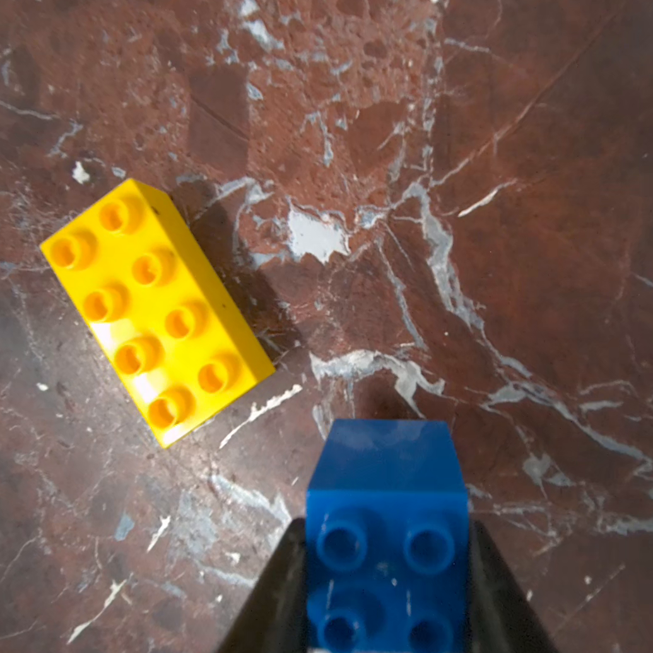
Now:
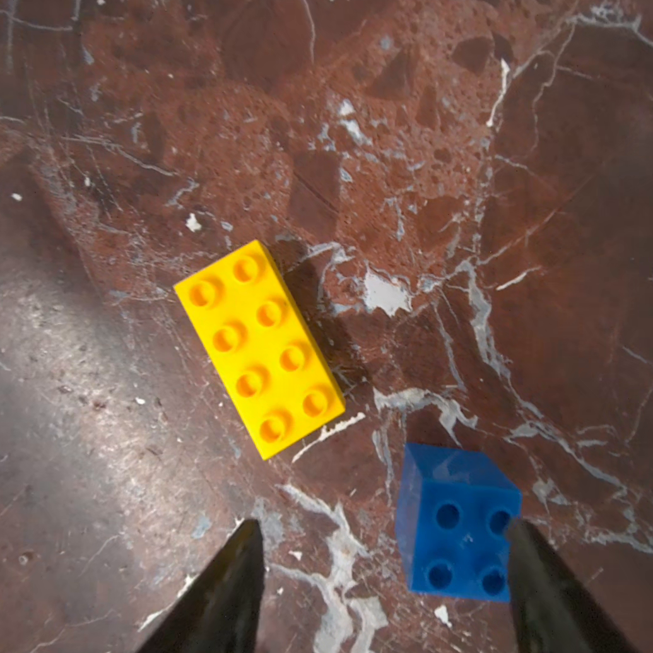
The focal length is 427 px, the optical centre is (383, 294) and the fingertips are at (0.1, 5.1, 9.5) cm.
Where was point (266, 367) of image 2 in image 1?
[154, 335]
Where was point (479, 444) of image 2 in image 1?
[449, 414]
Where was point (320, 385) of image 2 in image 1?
[222, 354]
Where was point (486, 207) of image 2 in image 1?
[437, 110]
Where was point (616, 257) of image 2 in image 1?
[622, 156]
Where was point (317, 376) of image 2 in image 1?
[218, 343]
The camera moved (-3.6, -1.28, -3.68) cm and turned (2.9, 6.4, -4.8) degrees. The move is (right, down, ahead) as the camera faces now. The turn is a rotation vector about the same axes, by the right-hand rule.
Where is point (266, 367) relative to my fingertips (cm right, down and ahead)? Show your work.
Same point in image 1: (154, 335)
Lens distortion: small
Without the rotation = (154, 335) rotated by (-2.9, -6.4, 4.8) degrees = (83, 338)
Disparity in x = 83 - 266 = -183 px
Pixels from centre = 83 - 383 = -300 px
Depth = (focal length · move right - pixels from centre · move ahead) / disparity = (427 · (-3.6) - (-300) · (-3.68)) / (-183) = (-1537.2 - 1104) / (-183) = -2641.2 / (-183) = 14.4 cm
Right of the camera ≈ -3.9 cm
Down from the camera ≈ 2.3 cm
From the fingertips = (right, down, depth) - fingertips = (-3.9, 2.3, 14.4) - (0.1, 5.1, 9.5) = (-4.0, -2.8, 4.9) cm
Between the fingers? no
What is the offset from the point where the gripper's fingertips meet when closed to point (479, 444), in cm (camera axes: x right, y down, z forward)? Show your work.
Same point in image 1: (449, 414)
Lens distortion: small
Without the rotation = (449, 414) rotated by (-2.9, -6.4, 4.8) degrees = (390, 440)
Disparity in x = 390 - 479 = -89 px
Pixels from centre = 390 - 383 = 7 px
Depth = (focal length · move right - pixels from centre · move ahead) / disparity = (427 · (-3.6) - 7 · (-3.68)) / (-89) = (-1537.2 - (-25.76)) / (-89) = -1511.44 / (-89) = 17.0 cm
Right of the camera ≈ 3.8 cm
Down from the camera ≈ 5.6 cm
From the fingertips = (right, down, depth) - fingertips = (3.8, 5.6, 17.0) - (0.1, 5.1, 9.5) = (3.7, 0.5, 7.5) cm
Between the fingers? no
